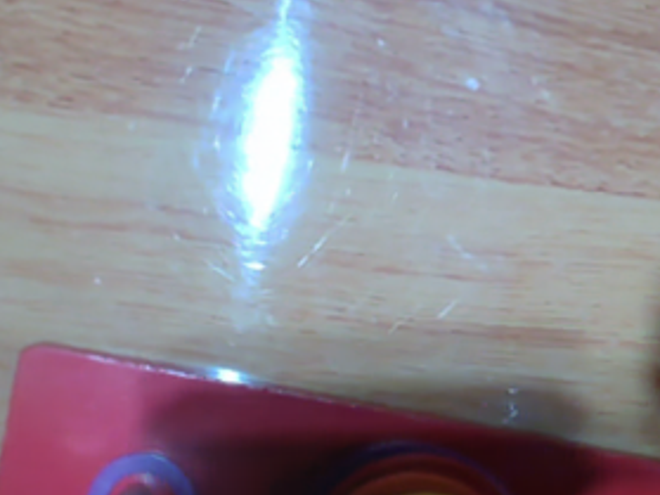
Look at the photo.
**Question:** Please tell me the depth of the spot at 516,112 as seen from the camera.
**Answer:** The spot at 516,112 sits about 246 millimeters away.

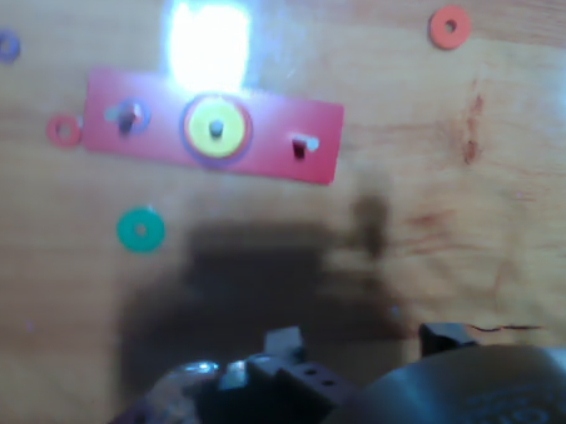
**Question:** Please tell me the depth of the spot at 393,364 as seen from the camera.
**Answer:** The spot at 393,364 sits about 450 millimeters away.

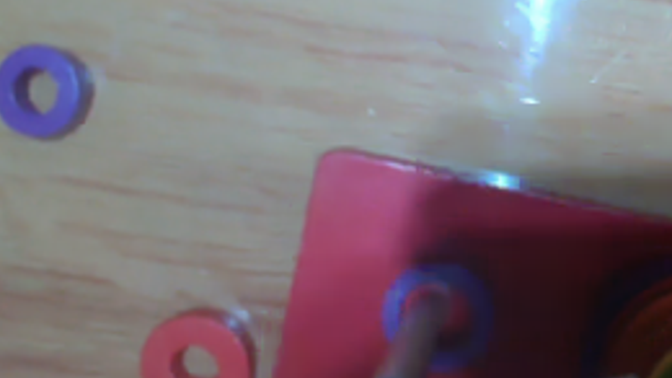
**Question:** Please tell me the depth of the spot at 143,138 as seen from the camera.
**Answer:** The spot at 143,138 sits about 307 millimeters away.

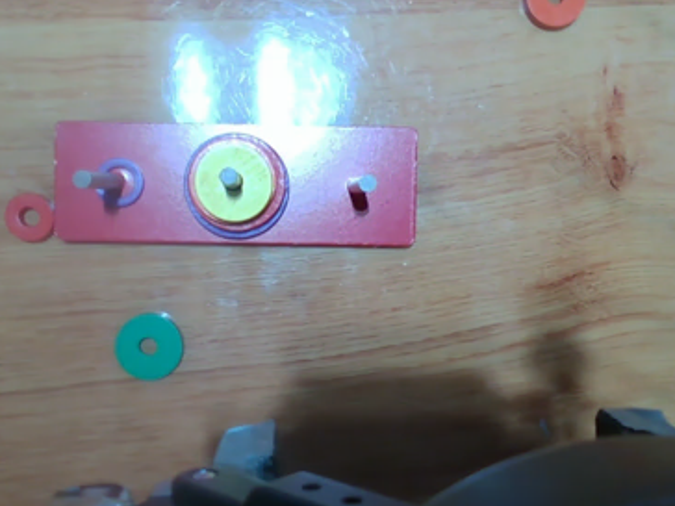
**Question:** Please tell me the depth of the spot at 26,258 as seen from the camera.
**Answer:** The spot at 26,258 sits about 418 millimeters away.

